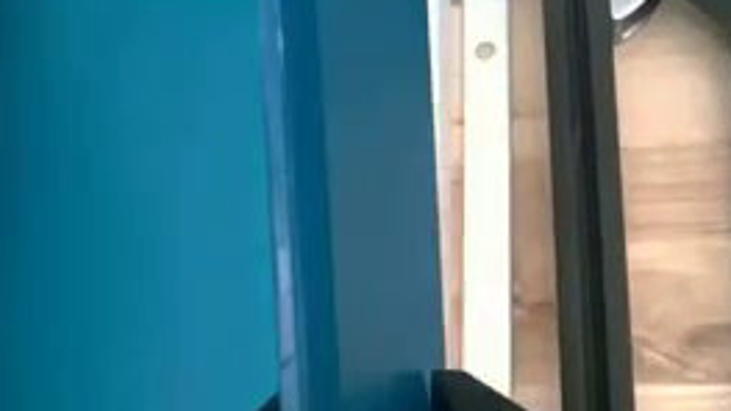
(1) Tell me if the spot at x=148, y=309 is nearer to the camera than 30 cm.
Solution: Yep.
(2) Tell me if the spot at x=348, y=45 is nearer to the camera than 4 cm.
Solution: Nope.
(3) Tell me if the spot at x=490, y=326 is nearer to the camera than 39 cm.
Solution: Yep.
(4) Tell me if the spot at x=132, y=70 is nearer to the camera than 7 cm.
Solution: Nope.
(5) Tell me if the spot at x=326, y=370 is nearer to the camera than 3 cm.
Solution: Nope.
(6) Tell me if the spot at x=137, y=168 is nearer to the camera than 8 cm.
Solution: Nope.
